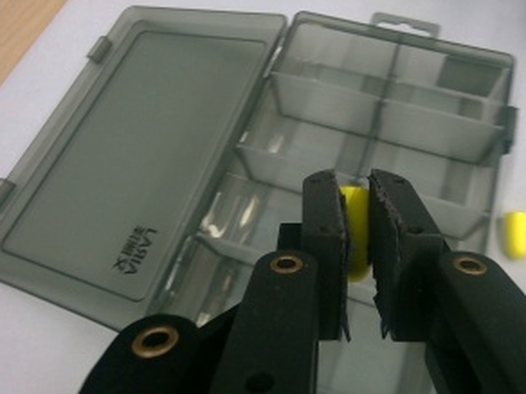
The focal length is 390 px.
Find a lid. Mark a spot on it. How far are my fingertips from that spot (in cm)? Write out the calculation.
Where the fingertips would meet: at (352, 204), depth ≈ 11.4 cm
Lid: at (78, 234), depth ≈ 22.6 cm
Ahead = object depth - fingertip depth = 22.6 - 11.4 = 11.2 cm
Right of the fingertips ≈ -15.0 cm
Down from the fingertips ≈ 2.5 cm
Straight-line distance = √(ahead² + right² + down²) = √(11.2² + (-15.0)² + 2.5²) = 18.9 cm
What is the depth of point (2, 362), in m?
0.202
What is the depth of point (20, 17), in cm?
34.0
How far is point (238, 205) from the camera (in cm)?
22.9
